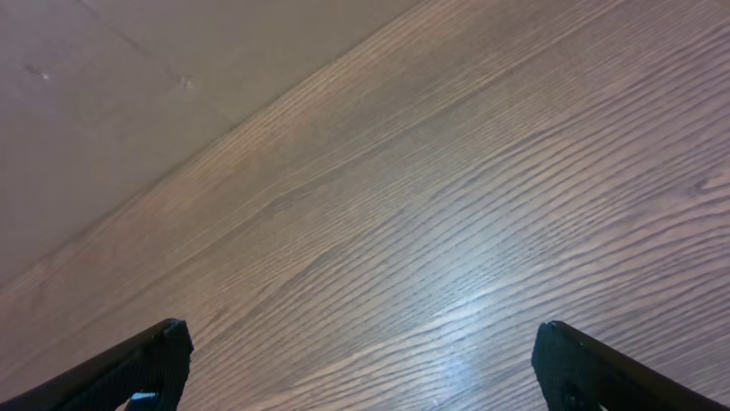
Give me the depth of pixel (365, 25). 0.51 m.
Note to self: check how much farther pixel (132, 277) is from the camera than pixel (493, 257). 0.18 m.
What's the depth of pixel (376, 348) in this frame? 0.39 m.
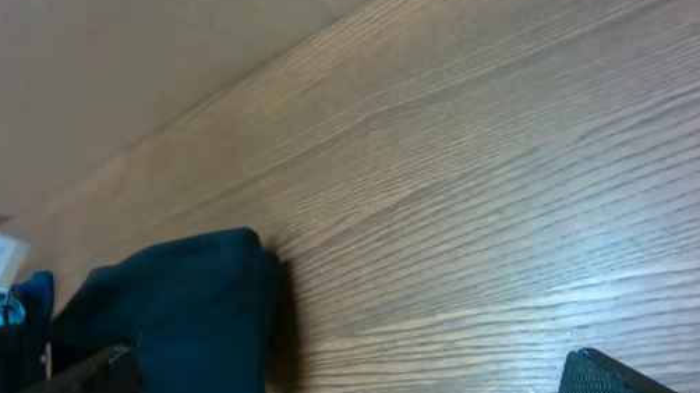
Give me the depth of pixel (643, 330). 0.31 m.
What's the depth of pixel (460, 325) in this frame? 0.38 m.
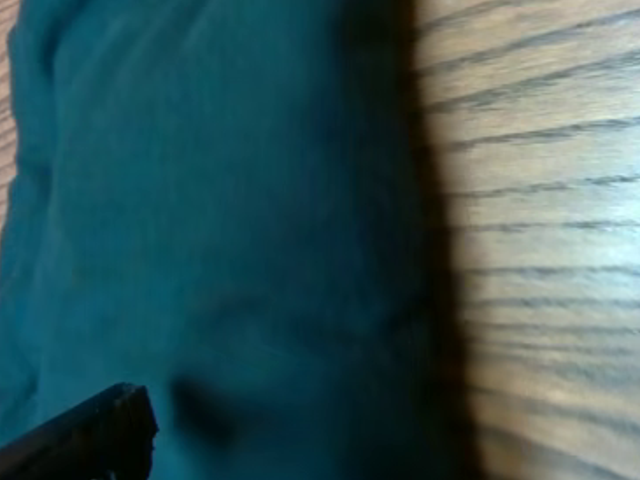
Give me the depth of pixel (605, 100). 0.10 m.
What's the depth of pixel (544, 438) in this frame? 0.11 m.
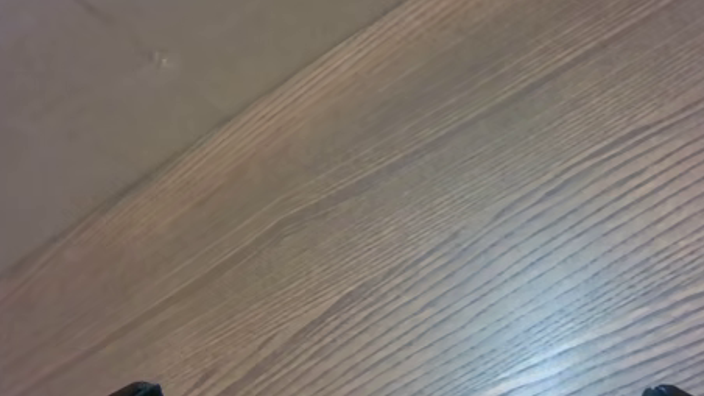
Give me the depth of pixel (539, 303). 0.37 m.
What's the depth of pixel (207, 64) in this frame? 0.53 m.
